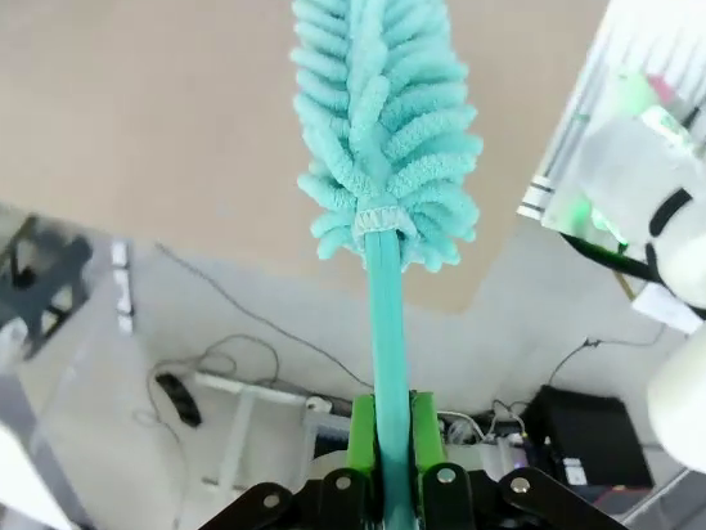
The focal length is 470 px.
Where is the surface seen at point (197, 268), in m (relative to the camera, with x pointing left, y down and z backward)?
(0.548, 0.008, -1.584)

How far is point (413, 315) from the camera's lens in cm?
163.2

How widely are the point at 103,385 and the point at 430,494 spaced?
2.364 metres

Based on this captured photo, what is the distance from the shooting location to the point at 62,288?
1565mm

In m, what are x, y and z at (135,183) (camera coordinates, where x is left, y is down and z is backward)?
(0.224, -0.086, -0.443)

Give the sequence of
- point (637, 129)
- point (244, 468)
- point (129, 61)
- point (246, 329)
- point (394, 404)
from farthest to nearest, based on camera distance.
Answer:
point (244, 468), point (246, 329), point (637, 129), point (129, 61), point (394, 404)

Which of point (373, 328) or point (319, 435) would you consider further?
point (319, 435)

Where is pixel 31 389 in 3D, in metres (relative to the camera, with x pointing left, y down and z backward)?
(1.847, 0.683, -2.159)

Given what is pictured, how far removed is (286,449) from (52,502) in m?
1.251

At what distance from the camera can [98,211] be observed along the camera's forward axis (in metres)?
0.465

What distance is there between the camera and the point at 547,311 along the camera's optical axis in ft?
5.203

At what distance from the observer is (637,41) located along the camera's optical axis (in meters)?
0.441

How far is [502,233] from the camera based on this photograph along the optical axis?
45.1 centimetres

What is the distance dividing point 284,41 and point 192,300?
1.451 metres

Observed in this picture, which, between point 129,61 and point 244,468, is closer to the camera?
point 129,61

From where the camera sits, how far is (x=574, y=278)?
1501 millimetres

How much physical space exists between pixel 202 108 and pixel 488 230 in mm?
298

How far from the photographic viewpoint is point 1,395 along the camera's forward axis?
86.02 inches

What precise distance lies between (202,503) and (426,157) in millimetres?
3094

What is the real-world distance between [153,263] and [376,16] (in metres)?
1.625

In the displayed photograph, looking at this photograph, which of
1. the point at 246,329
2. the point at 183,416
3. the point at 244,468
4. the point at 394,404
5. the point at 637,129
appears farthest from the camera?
the point at 244,468

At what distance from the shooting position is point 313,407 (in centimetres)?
185.3

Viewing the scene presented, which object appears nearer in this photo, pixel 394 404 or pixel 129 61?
pixel 394 404
